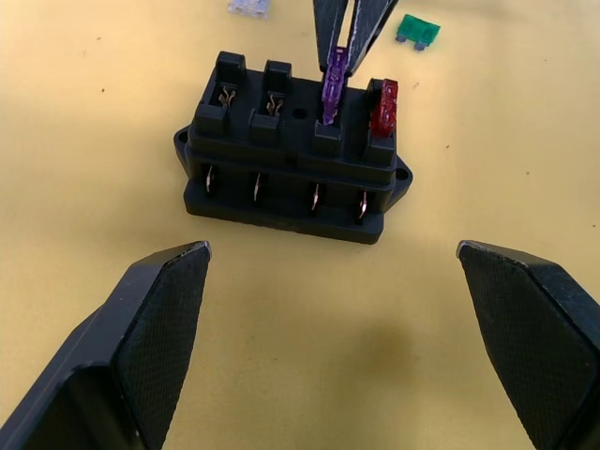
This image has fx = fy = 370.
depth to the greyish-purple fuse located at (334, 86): 0.110 m
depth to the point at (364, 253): 0.126 m
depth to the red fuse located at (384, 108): 0.111 m
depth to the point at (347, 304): 0.116 m
